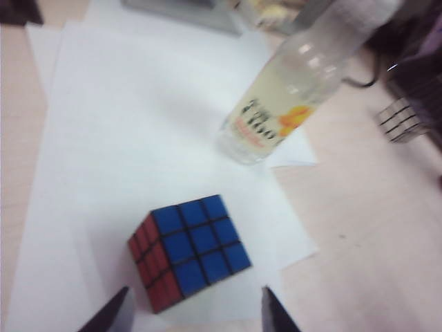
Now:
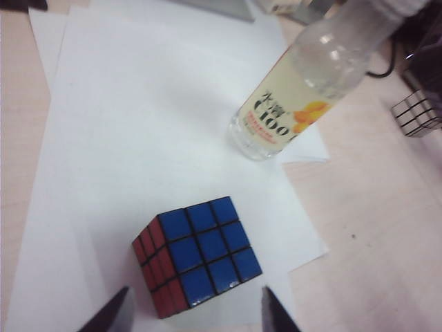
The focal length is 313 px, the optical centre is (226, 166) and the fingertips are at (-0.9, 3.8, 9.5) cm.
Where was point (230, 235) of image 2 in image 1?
[220, 230]
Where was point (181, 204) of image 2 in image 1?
[173, 202]
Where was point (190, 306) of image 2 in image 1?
[184, 296]
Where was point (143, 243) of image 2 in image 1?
[138, 240]
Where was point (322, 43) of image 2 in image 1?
[302, 51]
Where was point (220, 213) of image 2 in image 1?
[211, 210]
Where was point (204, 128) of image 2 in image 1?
[194, 134]
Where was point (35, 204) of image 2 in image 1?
[34, 205]
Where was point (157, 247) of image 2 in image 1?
[151, 242]
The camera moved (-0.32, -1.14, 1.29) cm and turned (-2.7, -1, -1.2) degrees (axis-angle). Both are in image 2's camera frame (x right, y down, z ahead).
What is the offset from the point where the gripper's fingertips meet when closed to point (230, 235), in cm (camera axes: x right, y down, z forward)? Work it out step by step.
Same point in image 1: (220, 230)
Lens distortion: small
Corrected for the turn = (220, 230) rotated by (2.7, 1, 1.2) degrees = (224, 215)
Parallax in y = 215 - 235 = -20 px
Pixels from centre = 215 - 166 = 49 px
Depth = (focal length * move down - pixels from centre * move ahead) / parallax = (313 * (-1.14) - 49 * 1.29) / (-20) = (-356.82 - 63.21) / (-20) = -420.03 / (-20) = 21.0 cm
Right of the camera = (x - centre x) * depth / focal length = (230 - 226) * 21.0 / 313 = 0.3 cm
Down from the camera = (y - centre y) * depth / focal length = (235 - 166) * 21.0 / 313 = 4.6 cm
Offset = (right, down, depth) - fingertips = (0.3, 4.6, 21.0) - (-0.9, 3.8, 9.5) = (1.2, 0.8, 11.5) cm
Between the fingers? no
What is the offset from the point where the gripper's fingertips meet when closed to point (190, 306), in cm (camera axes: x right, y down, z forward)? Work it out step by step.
Same point in image 1: (184, 296)
Lens distortion: small
Corrected for the turn = (184, 296) rotated by (2.7, 1, 1.2) degrees = (188, 278)
Parallax in y = 278 - 306 = -28 px
Pixels from centre = 278 - 166 = 112 px
Depth = (focal length * move down - pixels from centre * move ahead) / parallax = (313 * (-1.14) - 112 * 1.29) / (-28) = (-356.82 - 144.48) / (-28) = -501.3 / (-28) = 17.9 cm
Right of the camera = (x - centre x) * depth / focal length = (190 - 226) * 17.9 / 313 = -2.1 cm
Down from the camera = (y - centre y) * depth / focal length = (306 - 166) * 17.9 / 313 = 8.0 cm
Offset = (right, down, depth) - fingertips = (-2.1, 8.0, 17.9) - (-0.9, 3.8, 9.5) = (-1.2, 4.2, 8.4) cm
Between the fingers? no
